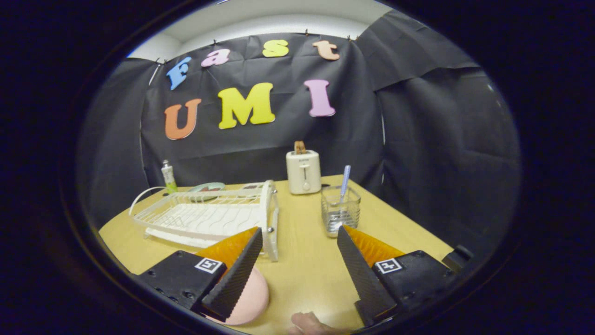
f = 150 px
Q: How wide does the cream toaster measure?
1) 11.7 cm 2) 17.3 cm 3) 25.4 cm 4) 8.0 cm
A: 1
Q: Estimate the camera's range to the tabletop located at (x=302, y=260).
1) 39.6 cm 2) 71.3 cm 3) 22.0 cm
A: 3
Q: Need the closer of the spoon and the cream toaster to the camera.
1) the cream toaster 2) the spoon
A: 2
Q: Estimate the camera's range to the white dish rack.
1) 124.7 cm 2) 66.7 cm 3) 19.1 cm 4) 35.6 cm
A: 4
